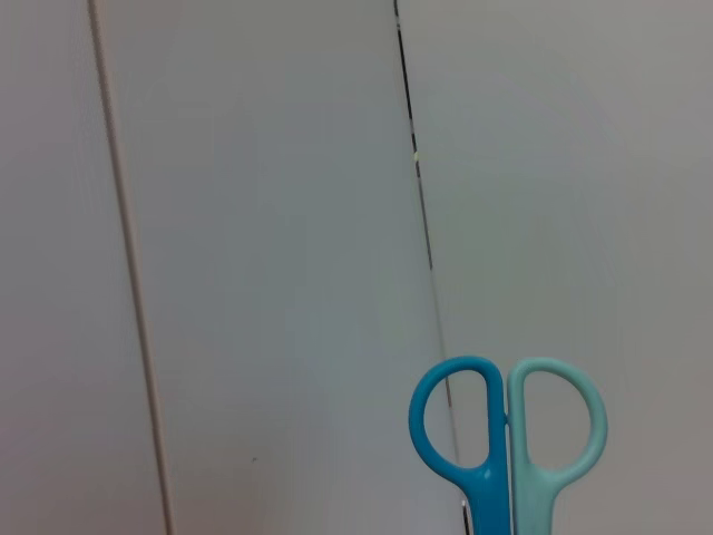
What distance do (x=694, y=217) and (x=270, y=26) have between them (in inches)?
15.91

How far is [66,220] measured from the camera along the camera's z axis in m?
0.345

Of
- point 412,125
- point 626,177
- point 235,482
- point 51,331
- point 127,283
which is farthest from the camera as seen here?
point 412,125

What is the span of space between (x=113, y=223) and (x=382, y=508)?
353mm

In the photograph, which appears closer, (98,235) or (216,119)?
(98,235)

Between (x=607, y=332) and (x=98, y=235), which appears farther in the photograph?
(x=607, y=332)

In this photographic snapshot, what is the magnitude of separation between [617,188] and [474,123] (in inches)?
6.04

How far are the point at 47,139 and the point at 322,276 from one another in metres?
0.250

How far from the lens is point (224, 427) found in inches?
16.85

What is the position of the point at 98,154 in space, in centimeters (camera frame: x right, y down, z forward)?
(-13.4, -6.2, 36.7)

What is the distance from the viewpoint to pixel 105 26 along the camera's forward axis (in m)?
0.381

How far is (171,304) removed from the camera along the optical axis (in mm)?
400

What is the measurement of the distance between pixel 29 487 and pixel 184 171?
0.653 ft

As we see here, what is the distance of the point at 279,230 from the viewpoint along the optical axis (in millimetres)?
499

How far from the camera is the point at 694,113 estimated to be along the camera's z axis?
0.604m

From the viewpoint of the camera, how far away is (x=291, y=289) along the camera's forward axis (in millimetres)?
505

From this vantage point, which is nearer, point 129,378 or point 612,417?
point 129,378

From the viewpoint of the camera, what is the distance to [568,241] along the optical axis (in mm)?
661

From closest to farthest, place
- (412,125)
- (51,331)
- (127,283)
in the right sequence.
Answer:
(51,331) → (127,283) → (412,125)

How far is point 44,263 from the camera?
0.332 m

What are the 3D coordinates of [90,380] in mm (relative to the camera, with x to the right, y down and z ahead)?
(-131, 56, 348)

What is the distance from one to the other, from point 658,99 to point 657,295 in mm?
178

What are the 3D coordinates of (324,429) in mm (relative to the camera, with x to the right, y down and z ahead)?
(-19, 123, 523)
